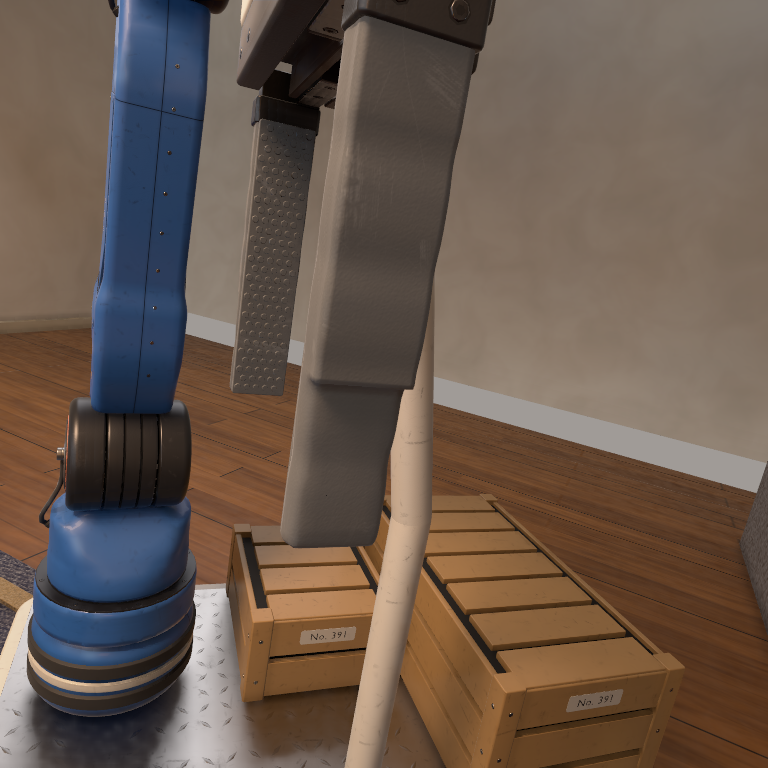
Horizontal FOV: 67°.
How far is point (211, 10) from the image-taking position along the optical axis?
589 millimetres

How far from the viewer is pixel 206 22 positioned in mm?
578

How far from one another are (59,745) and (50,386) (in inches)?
95.67

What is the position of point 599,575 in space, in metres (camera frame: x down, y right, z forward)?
(0.618, 0.696, 1.887)

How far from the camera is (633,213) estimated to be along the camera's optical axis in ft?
12.486

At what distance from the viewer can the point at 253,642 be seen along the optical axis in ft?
2.584

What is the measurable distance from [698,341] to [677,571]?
2.218 metres

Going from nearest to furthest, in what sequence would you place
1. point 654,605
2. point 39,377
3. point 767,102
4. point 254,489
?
point 654,605
point 254,489
point 39,377
point 767,102

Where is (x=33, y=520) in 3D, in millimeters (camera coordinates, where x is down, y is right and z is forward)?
(385, -990, 1650)

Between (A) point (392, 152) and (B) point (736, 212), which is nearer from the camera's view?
(A) point (392, 152)

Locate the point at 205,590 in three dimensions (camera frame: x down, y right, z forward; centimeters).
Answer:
(36.6, -31.6, 103.6)

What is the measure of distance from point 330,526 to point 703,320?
163.28 inches

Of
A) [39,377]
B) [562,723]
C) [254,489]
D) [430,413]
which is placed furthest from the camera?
[39,377]

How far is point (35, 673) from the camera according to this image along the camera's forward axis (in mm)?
740

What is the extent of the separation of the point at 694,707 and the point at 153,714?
4.010 feet

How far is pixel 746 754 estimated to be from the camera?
124.1 cm

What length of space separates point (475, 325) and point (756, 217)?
1.862 meters

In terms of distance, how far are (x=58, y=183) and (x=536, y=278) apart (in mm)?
3207

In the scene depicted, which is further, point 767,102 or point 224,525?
point 767,102

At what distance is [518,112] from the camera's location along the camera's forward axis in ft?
13.176

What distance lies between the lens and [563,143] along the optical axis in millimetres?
3924

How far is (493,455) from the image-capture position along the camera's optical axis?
2.879 metres
